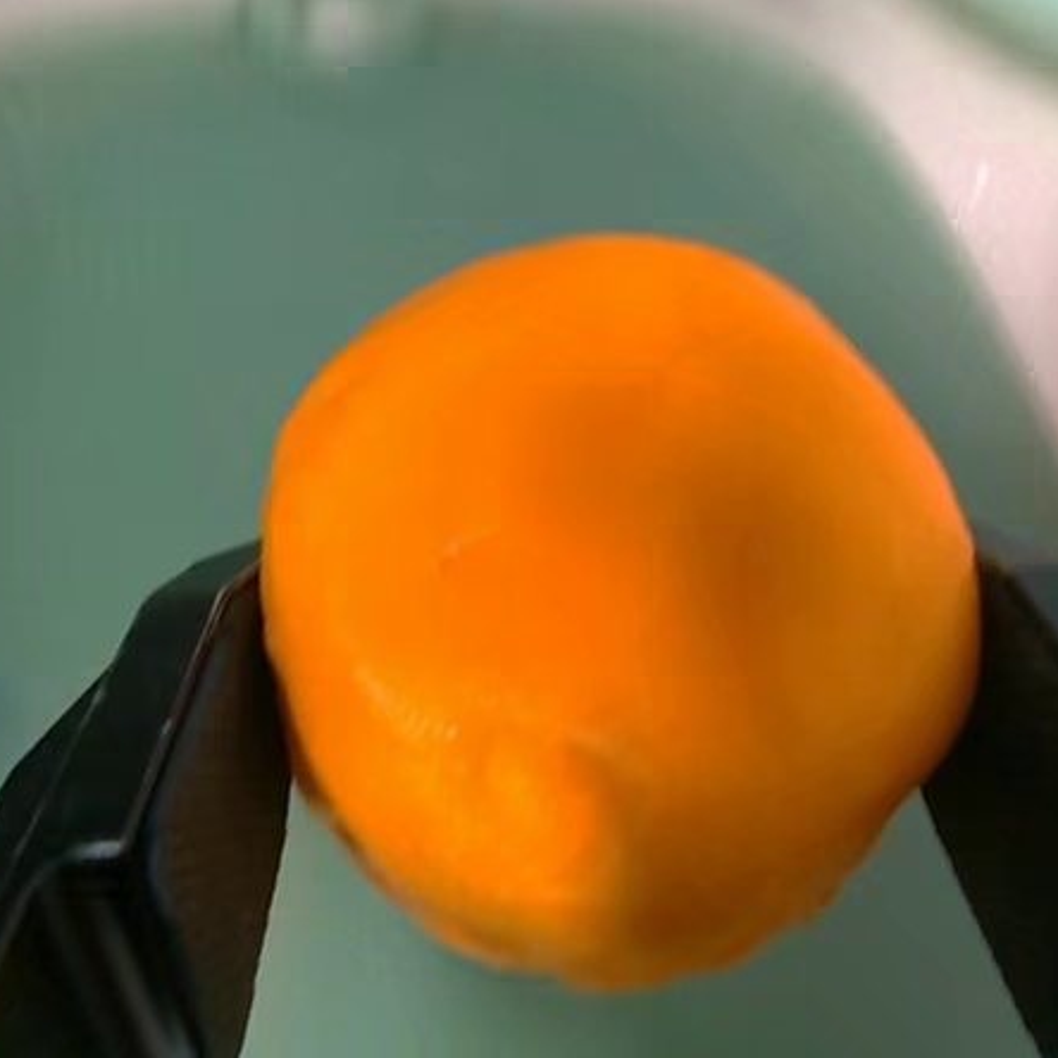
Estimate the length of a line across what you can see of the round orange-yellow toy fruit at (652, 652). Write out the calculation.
Actual span ≈ 5.7 cm
Edges: (348, 348), (862, 862)
Apparent span = √((862 − 348)² + (862 − 348)²) = 727 px
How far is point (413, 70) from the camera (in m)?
0.183
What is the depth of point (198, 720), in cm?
6.5
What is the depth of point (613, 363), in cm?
7.2
